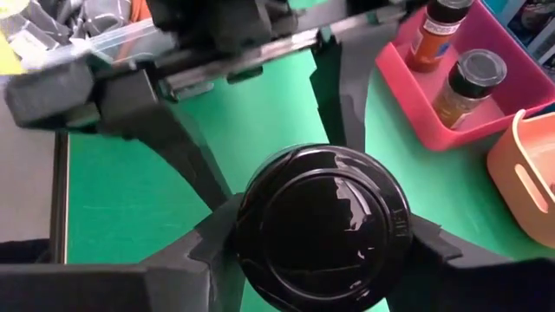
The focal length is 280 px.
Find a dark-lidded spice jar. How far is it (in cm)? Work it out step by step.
Location: (479, 70)
Edges: (450, 72), (482, 100)
Size in the image = sqrt((482 - 450)^2 + (100 - 72)^2) = 43 px
True size: about 4.1 cm
Distance from the camera = focal length * true size / size in the image = 280 * 4.1 / 43 = 26.7 cm
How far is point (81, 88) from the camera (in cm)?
10.3
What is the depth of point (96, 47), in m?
0.29
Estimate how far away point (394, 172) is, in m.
0.34
